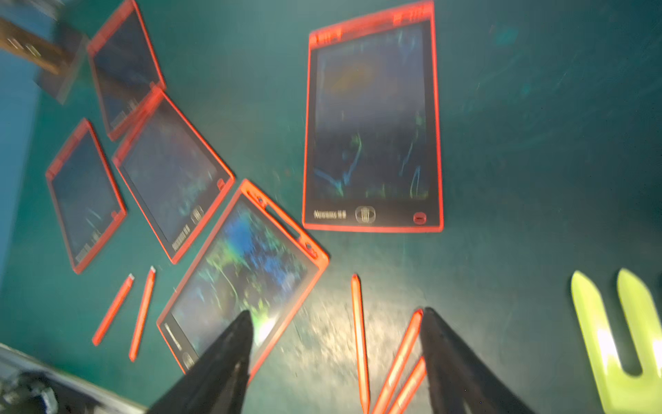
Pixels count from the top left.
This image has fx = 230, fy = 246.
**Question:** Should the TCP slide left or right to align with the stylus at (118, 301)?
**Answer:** Left

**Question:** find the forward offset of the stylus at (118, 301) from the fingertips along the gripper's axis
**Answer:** 18.2 centimeters

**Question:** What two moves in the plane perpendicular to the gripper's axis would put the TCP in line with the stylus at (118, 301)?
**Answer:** 32.6 centimeters to the left; 19.9 centimeters down

